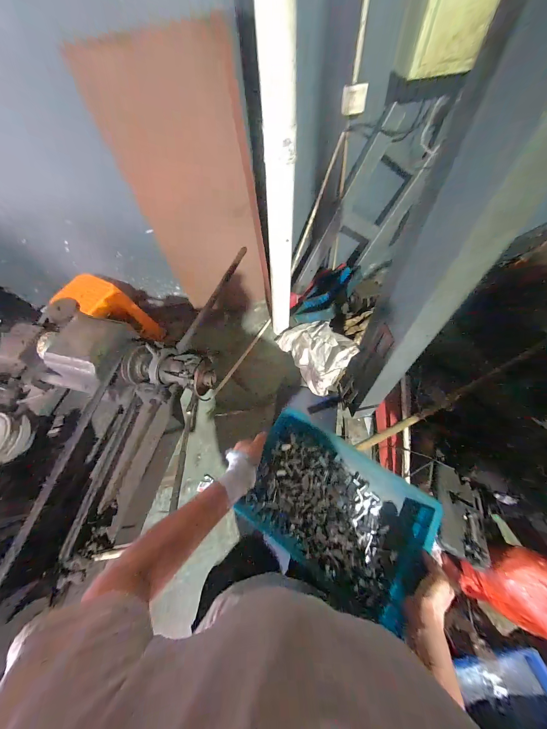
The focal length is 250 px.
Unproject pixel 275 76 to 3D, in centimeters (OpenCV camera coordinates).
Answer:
(0.7, -85.5, 73.6)

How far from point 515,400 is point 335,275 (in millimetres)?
1151

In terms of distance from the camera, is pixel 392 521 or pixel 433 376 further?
pixel 433 376

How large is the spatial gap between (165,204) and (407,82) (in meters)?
1.395

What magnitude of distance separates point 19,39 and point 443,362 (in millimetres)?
2237

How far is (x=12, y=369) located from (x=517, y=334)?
1571mm

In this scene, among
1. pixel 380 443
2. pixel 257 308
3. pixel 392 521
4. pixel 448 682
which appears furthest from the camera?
pixel 257 308

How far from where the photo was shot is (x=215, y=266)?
185.8 cm

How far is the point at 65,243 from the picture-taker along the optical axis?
148.5cm

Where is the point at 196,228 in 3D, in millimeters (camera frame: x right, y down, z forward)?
(-538, -945, 1726)

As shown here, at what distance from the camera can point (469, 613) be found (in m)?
0.907

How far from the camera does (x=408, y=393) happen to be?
1.295 meters

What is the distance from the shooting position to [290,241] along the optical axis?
3.871 feet

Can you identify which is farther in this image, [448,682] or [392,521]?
[392,521]

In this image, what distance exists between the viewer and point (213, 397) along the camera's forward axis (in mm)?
1500

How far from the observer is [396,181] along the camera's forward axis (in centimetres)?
137.5

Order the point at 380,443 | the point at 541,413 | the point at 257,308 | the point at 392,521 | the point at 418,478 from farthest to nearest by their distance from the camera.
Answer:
the point at 257,308 → the point at 380,443 → the point at 418,478 → the point at 541,413 → the point at 392,521

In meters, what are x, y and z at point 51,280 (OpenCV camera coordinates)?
(-1.481, -0.561, 1.655)

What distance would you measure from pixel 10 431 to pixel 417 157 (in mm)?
2047

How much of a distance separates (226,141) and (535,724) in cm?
274.0

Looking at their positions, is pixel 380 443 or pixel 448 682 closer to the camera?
pixel 448 682

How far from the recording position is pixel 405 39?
964 millimetres

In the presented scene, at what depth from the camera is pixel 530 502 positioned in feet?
2.970
